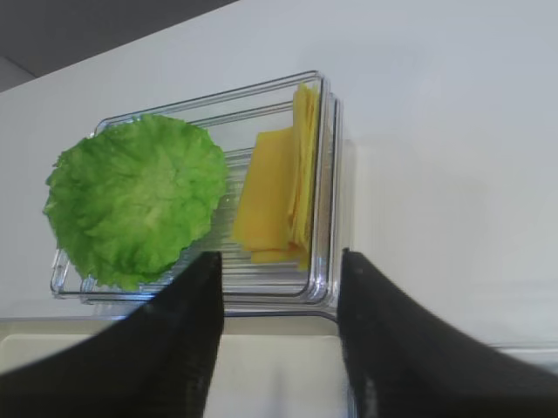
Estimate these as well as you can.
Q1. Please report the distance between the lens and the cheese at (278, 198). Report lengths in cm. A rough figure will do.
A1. 27 cm

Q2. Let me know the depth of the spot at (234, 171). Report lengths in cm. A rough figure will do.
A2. 32 cm

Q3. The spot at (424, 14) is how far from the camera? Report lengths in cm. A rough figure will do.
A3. 33 cm

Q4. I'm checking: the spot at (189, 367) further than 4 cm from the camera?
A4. yep

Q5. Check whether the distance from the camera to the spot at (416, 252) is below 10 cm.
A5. nope

